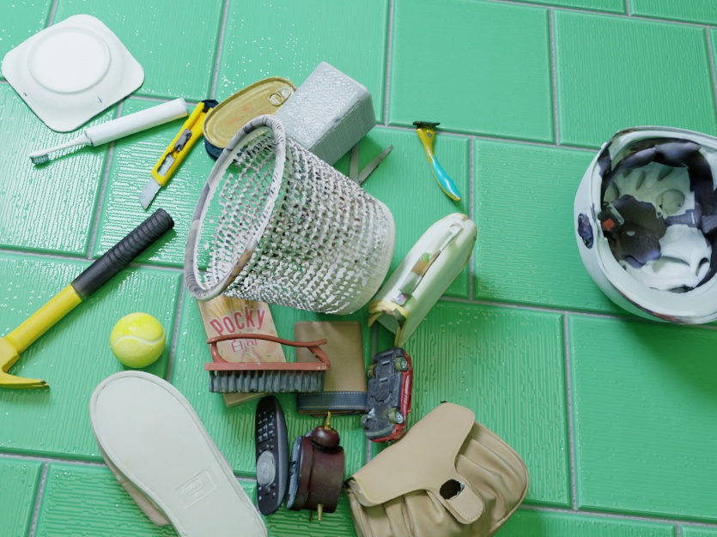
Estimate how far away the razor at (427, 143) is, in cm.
109.2
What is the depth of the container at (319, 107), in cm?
105.2
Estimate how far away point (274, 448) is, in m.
0.901
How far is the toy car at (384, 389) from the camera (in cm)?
93.8
